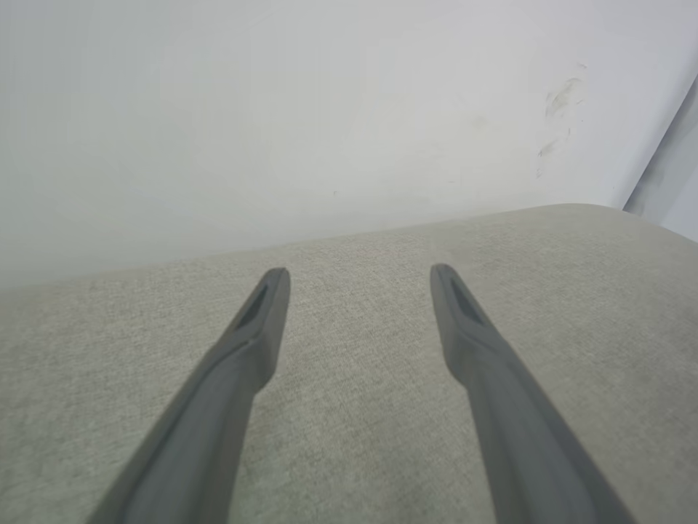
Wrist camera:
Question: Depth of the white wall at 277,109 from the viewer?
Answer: about 37.7 cm

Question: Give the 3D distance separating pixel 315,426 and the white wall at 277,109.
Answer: about 32.9 cm

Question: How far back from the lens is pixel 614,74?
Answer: about 59.8 cm

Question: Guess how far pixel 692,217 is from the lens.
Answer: about 83.6 cm

